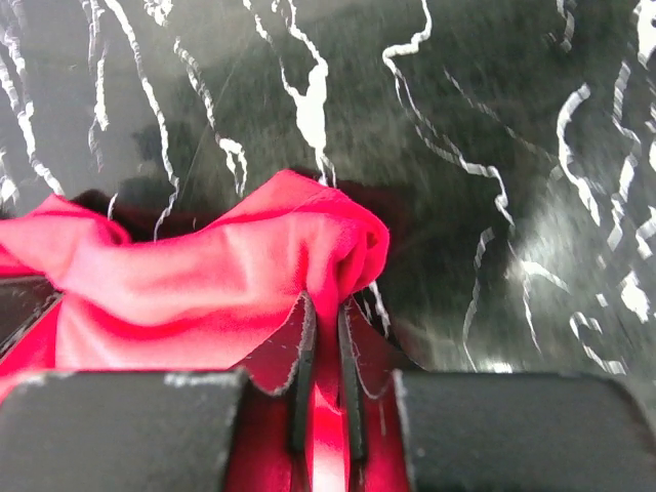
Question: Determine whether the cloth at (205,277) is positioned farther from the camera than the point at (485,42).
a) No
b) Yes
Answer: b) Yes

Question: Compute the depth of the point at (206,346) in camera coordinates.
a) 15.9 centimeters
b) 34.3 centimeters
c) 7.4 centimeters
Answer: a) 15.9 centimeters

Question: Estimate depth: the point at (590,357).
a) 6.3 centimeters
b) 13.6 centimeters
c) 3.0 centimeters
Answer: b) 13.6 centimeters

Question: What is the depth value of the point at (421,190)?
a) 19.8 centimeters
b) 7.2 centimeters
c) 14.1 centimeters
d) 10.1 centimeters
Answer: c) 14.1 centimeters

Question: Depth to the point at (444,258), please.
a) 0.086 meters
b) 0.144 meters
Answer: b) 0.144 meters

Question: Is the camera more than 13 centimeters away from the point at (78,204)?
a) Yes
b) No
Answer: a) Yes

